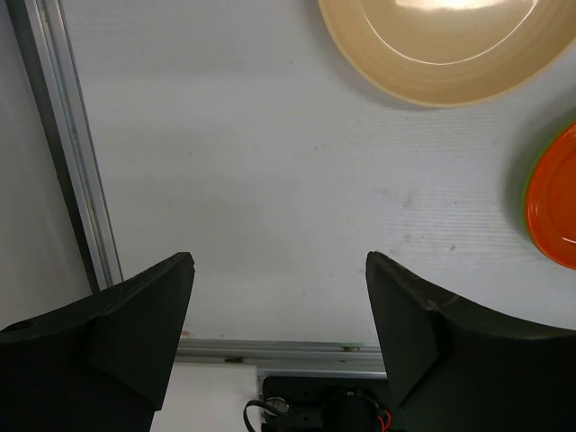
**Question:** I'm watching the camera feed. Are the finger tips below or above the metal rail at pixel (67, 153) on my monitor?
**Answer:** The finger tips appear below the metal rail at pixel (67, 153) in the camera image.

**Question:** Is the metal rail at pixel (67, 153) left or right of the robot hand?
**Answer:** Hmm, left.

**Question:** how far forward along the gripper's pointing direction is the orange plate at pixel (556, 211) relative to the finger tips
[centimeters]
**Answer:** 11.0 cm ahead.

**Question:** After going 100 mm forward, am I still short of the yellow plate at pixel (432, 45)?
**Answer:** Yes

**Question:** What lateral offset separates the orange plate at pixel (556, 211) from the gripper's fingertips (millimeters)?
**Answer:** Something like 232 mm to the right.

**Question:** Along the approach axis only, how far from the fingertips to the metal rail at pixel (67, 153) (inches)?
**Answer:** Approx. 7.1 in.

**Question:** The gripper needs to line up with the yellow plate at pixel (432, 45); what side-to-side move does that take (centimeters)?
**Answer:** That's 11.2 cm to the right.

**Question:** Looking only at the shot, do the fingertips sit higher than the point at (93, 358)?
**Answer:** Yes.

